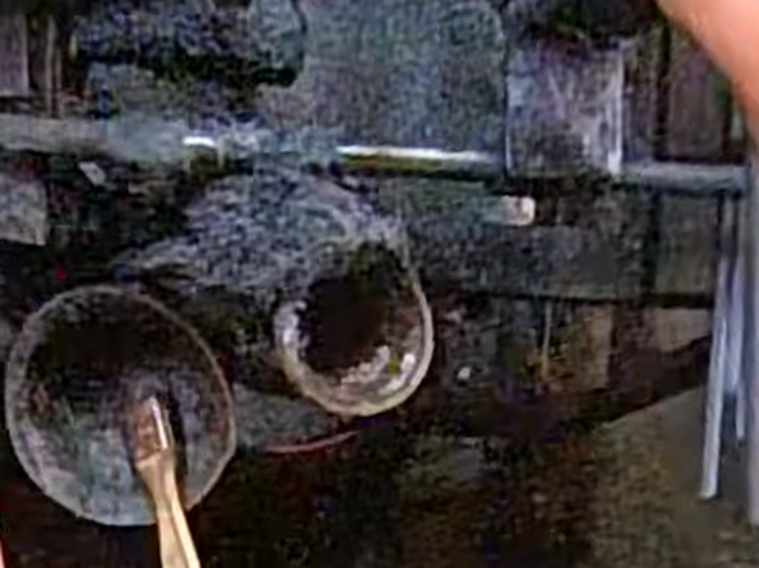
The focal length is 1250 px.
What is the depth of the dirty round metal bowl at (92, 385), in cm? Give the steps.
Opposite edges: (115, 285), (115, 526)
Real span ≈ 13.0 cm
Apparent span = 526 − 285 = 241 px
Depth = focal length × real span ÷ apparent span = 1250 × 13.0 ÷ 241 = 67.4 cm
